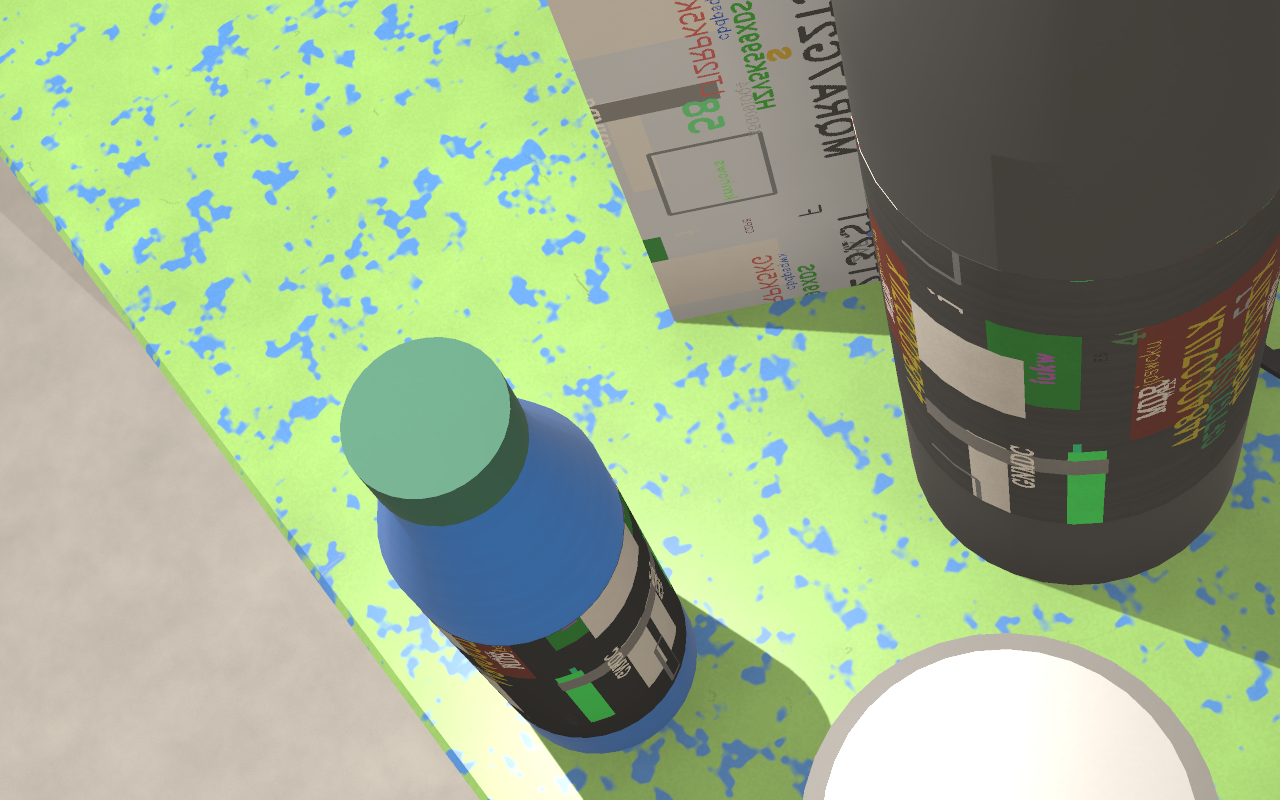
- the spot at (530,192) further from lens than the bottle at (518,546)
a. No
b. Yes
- b
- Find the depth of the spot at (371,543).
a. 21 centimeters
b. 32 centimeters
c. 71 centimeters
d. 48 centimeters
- d
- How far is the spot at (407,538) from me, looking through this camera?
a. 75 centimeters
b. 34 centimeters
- b
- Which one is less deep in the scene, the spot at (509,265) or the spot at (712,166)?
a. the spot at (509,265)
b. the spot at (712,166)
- b
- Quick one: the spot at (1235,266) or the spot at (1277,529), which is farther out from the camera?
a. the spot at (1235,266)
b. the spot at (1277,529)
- b
